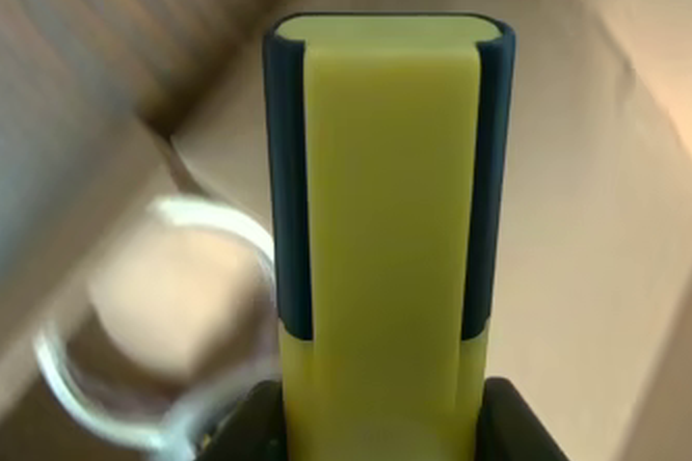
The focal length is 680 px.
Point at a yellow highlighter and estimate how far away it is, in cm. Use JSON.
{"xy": [385, 84], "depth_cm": 6.3}
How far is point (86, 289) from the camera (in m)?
0.249
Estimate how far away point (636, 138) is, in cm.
35.0
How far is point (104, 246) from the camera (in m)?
0.249
